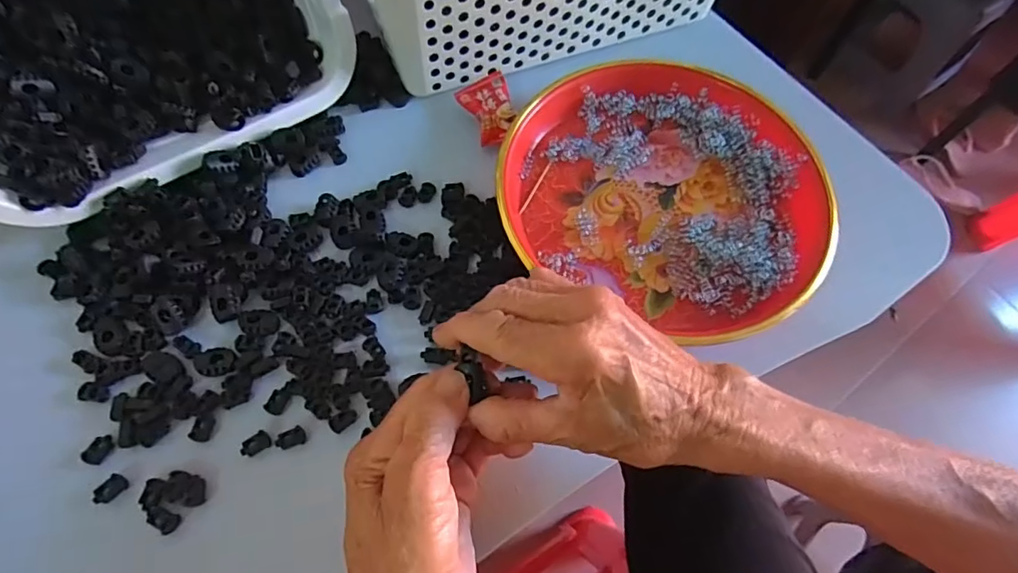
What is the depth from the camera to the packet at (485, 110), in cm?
39.8
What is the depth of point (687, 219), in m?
0.355
